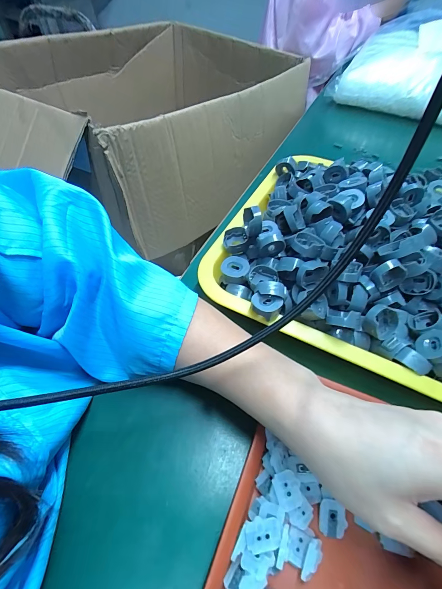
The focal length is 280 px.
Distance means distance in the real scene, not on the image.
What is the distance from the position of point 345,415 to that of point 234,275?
152mm

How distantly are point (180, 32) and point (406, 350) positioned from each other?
923 millimetres

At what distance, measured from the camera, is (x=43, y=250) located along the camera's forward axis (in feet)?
0.624

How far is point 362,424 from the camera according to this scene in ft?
0.518

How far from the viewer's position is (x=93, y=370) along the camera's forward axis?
23.3 cm

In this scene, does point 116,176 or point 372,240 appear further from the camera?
point 116,176

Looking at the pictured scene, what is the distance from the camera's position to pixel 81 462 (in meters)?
0.209

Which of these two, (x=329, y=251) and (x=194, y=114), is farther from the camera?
(x=194, y=114)

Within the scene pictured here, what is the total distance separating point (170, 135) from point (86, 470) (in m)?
0.388

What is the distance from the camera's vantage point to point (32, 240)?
0.189 meters

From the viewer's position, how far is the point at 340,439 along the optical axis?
0.511 ft

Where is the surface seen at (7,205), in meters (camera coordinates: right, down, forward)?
(-0.140, -0.058, 0.186)

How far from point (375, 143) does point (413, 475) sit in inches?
27.00

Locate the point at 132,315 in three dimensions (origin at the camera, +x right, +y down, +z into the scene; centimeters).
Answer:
(-6.4, 1.5, 20.5)

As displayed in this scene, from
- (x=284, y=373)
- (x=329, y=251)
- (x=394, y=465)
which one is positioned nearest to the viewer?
(x=394, y=465)

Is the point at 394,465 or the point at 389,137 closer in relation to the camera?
the point at 394,465

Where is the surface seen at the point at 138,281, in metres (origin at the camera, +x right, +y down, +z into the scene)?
(-0.064, -0.010, 0.220)

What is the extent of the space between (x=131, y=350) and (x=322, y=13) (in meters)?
0.935

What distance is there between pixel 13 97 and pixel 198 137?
0.254 metres

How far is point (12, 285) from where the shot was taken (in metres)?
0.180

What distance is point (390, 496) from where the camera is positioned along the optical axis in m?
0.142

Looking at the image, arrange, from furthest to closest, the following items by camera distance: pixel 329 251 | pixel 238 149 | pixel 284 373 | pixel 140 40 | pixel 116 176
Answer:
pixel 140 40 > pixel 238 149 > pixel 116 176 > pixel 329 251 > pixel 284 373

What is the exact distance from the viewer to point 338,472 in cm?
15.5
